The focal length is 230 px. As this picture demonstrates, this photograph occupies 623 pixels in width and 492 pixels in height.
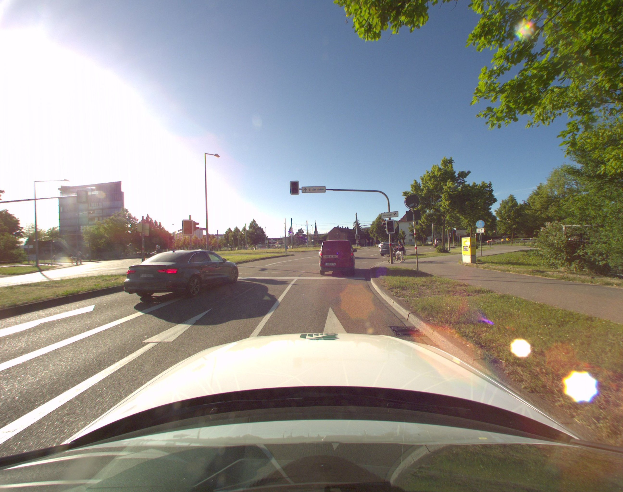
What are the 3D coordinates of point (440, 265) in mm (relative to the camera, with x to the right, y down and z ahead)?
(7027, 1184, 13165)

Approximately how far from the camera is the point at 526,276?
8366mm

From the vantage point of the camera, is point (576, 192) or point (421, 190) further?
point (421, 190)

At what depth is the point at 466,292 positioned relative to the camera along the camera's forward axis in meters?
6.31

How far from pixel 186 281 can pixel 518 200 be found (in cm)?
5910

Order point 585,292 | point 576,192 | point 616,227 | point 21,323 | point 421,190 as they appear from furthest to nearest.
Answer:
point 421,190 → point 576,192 → point 616,227 → point 585,292 → point 21,323

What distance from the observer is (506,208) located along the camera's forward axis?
4622cm

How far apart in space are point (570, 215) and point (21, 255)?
283ft

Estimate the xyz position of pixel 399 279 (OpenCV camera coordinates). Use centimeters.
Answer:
(300, 125, 838)

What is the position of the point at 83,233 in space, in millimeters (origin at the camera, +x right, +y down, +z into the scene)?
(-52845, -2512, 52892)

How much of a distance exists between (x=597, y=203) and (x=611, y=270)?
233cm

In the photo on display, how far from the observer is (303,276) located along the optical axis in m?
11.0

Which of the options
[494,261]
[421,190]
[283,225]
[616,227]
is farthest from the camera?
[283,225]

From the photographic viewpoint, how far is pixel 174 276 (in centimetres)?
620

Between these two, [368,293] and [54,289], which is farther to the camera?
[54,289]

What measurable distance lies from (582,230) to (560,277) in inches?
155

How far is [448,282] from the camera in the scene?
7718 mm

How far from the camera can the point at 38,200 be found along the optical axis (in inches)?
677

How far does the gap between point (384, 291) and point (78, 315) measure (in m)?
7.57

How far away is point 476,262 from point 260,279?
11.6 metres

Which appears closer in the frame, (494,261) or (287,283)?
(287,283)

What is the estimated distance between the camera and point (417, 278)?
27.5 feet

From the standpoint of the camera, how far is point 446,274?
969cm
